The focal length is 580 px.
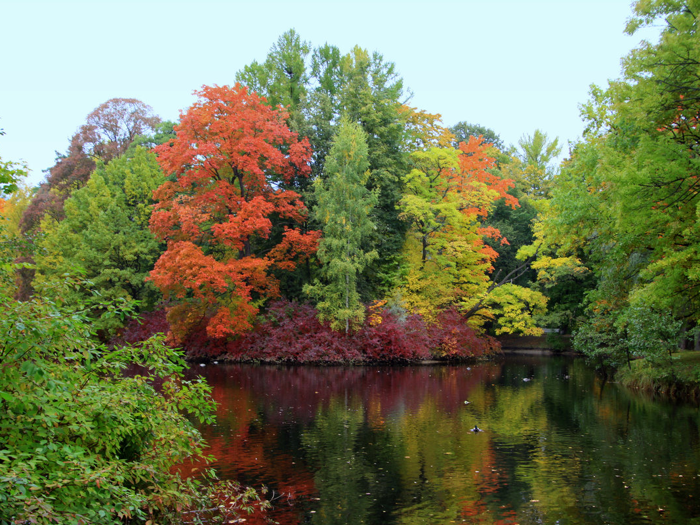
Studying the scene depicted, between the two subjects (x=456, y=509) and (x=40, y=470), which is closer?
(x=40, y=470)

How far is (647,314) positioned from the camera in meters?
18.5

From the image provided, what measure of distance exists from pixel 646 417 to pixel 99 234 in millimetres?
28271

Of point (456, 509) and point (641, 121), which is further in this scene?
point (641, 121)

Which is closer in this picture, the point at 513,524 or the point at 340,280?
the point at 513,524

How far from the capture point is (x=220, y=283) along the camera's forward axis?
87.9 ft

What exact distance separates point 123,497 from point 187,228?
23.3 meters

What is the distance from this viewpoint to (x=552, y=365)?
3158 cm

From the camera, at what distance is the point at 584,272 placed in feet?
118

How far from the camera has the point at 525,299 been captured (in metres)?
34.1

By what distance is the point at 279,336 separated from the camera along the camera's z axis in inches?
1165

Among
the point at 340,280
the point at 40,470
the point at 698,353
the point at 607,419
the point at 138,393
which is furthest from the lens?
the point at 340,280

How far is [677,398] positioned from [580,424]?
624 centimetres

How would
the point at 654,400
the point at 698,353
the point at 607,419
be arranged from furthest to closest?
the point at 698,353 → the point at 654,400 → the point at 607,419

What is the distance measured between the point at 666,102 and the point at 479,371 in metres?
15.5

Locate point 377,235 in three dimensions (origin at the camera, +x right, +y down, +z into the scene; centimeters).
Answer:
(150, -144, 3107)

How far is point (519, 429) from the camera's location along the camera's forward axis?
12.7 m

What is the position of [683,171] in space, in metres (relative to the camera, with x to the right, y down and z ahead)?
(8.91, -2.43, 15.12)

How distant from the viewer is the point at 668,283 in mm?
15930

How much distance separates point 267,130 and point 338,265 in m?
7.63

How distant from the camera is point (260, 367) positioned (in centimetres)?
2773

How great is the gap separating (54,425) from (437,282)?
28.1 meters

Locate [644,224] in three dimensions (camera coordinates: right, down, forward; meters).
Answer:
(8.37, -1.07, 16.13)
